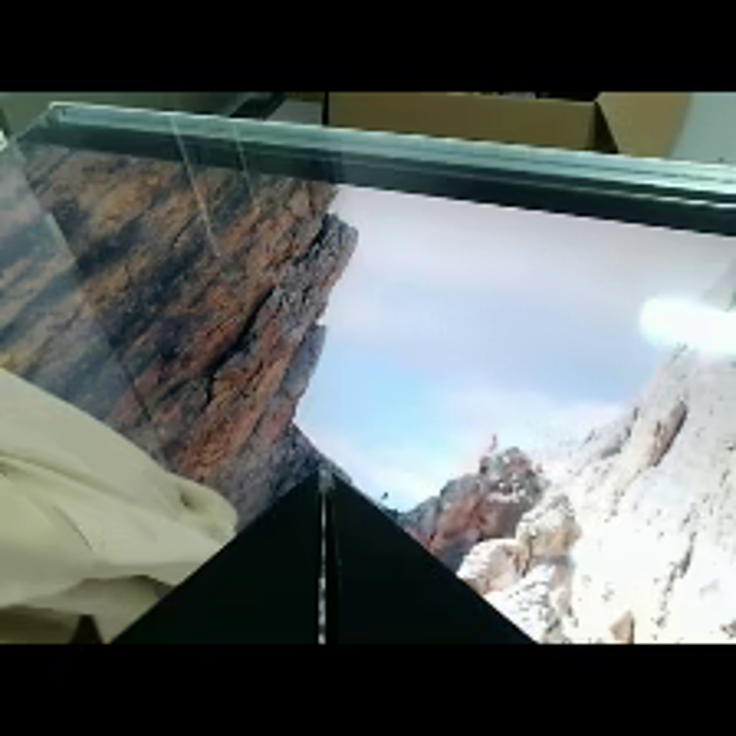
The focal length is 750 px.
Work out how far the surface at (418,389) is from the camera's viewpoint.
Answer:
730 millimetres
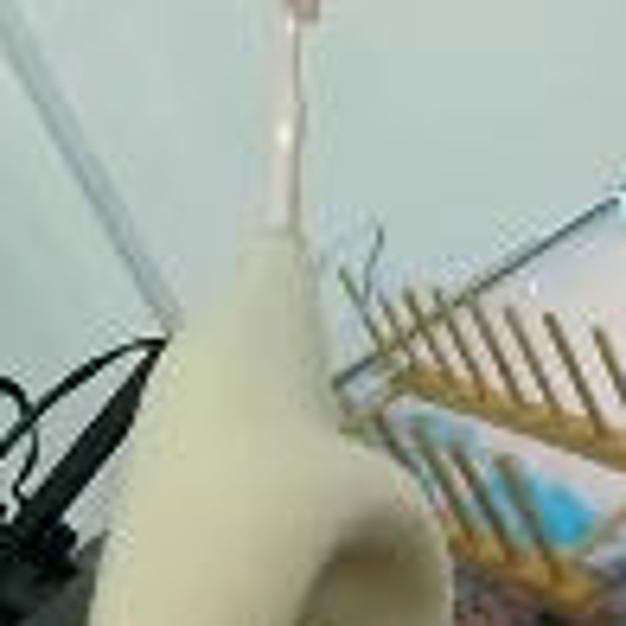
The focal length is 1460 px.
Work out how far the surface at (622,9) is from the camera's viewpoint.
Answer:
1354 millimetres
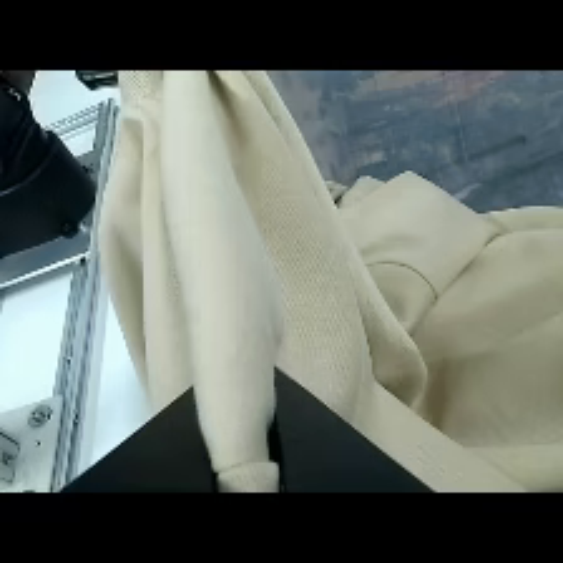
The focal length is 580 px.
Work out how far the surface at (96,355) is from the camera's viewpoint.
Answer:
516 millimetres
